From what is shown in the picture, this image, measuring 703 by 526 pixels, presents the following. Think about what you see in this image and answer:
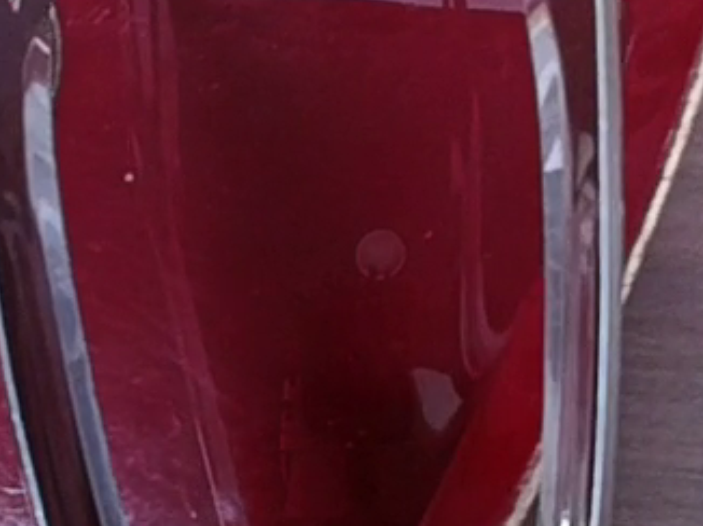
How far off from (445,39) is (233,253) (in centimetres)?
4.8

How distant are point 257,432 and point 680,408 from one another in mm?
68

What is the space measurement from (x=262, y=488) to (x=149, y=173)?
0.053m

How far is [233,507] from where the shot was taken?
108 millimetres

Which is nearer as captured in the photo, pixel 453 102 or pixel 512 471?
pixel 512 471

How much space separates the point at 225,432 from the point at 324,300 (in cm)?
2.5

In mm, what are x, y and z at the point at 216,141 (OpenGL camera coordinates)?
(-21, 20, -114)

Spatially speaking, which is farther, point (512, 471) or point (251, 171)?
point (251, 171)

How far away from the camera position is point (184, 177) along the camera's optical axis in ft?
0.373

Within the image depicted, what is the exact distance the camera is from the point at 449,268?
0.366ft

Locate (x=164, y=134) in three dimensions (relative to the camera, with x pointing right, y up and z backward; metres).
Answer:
(-0.030, 0.021, -0.114)

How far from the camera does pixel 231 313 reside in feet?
0.365

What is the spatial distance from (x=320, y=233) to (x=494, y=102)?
35 millimetres

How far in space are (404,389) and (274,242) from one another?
3.0 cm

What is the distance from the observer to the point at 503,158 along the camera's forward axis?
4.46 inches

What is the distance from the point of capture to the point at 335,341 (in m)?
0.111

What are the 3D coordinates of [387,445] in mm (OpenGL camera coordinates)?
(5, -28, -109)

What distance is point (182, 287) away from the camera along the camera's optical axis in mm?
112

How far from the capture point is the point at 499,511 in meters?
0.090

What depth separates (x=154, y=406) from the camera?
110 mm
